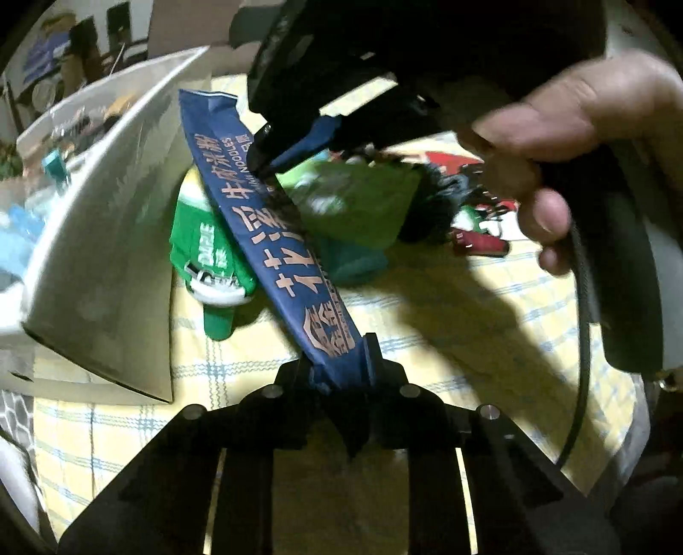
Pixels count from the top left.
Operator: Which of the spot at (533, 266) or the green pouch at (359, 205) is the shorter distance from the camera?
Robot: The green pouch at (359, 205).
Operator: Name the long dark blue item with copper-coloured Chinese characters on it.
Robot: A noodle packet
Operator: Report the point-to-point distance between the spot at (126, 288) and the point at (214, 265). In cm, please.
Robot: ~5 cm.
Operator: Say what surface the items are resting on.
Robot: They are on a table covered with a pale yellow cloth with blue checked lines.
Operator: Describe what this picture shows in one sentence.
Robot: A black gripper holds a long blue packet with Chinese writing over a cluttered table, while a hand at the right holds a black handheld device whose jaws are at the packet.
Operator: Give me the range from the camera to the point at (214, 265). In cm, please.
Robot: ~13 cm.
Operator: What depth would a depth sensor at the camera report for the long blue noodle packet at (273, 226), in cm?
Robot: ~12 cm.
